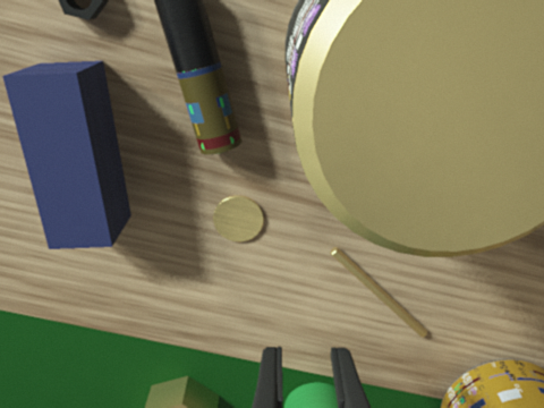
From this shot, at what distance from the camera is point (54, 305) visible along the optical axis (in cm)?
25.7

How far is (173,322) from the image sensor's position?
261 millimetres

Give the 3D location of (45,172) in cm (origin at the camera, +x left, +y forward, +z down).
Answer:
(8.8, 19.4, -1.2)

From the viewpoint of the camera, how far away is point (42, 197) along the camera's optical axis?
0.199 metres

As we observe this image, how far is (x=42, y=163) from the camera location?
0.632 feet

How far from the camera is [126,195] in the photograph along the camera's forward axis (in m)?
0.229

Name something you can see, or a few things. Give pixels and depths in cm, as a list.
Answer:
- block (70, 152): 19.1 cm
- battery (200, 74): 19.0 cm
- can (457, 112): 10.3 cm
- coin (238, 218): 23.3 cm

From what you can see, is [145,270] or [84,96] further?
[145,270]

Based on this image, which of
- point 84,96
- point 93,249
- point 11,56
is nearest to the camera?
point 84,96

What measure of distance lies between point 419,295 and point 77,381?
19.5cm

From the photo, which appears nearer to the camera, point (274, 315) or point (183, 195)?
point (183, 195)

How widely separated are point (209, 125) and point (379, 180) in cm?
10.5

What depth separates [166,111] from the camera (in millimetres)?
215

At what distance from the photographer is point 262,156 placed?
0.731ft

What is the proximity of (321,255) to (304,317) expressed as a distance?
0.039 m

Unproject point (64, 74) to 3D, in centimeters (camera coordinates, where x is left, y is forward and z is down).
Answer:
(7.5, 17.9, -4.7)

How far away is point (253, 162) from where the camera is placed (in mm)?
224

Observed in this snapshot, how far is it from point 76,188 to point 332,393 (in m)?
0.175
